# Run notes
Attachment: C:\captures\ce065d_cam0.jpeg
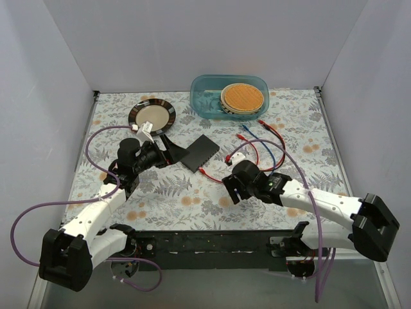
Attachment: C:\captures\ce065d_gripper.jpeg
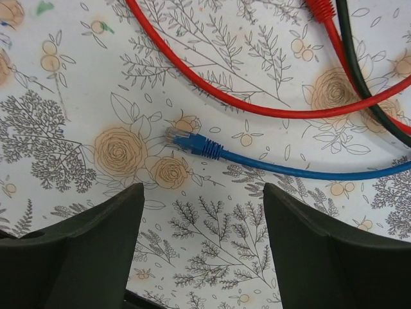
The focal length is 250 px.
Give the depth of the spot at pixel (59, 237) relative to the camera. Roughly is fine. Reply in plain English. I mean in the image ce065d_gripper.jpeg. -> Estimated at 71 millimetres.
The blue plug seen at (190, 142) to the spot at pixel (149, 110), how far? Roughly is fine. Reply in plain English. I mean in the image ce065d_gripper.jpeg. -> That's roughly 38 millimetres.
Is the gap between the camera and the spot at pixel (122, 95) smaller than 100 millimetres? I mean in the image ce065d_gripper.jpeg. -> Nope.
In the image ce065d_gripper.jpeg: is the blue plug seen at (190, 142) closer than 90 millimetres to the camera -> Nope.
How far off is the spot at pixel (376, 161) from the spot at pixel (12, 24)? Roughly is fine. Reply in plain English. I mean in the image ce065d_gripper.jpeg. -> Around 289 millimetres, point to point.
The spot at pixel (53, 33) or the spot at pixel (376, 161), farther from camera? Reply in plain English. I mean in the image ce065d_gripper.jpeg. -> That's the spot at pixel (376, 161).
